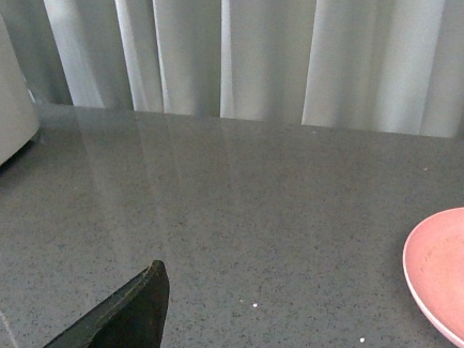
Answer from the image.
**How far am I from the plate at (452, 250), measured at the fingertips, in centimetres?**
40.7

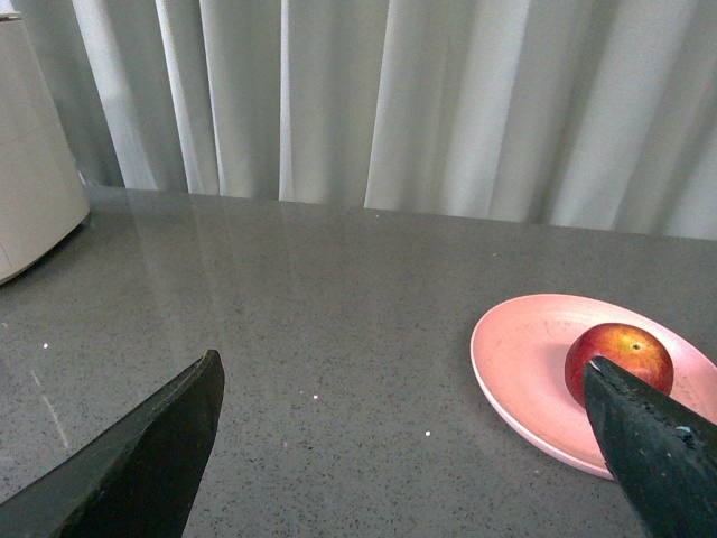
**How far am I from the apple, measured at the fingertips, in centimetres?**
33.6

